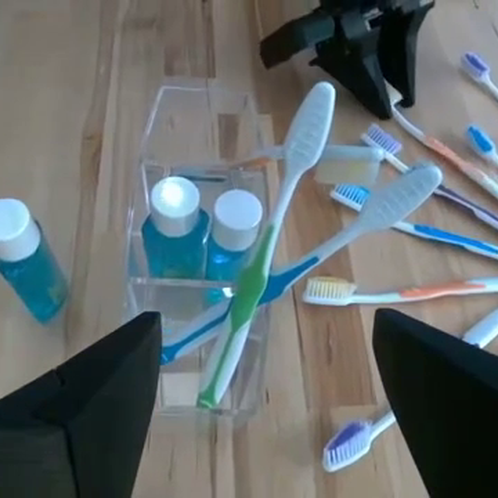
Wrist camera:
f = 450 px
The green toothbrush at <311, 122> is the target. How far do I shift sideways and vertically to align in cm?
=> 1.7 centimeters to the right; 4.2 centimeters up.
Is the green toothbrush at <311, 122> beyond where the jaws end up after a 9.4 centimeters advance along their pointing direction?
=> No.
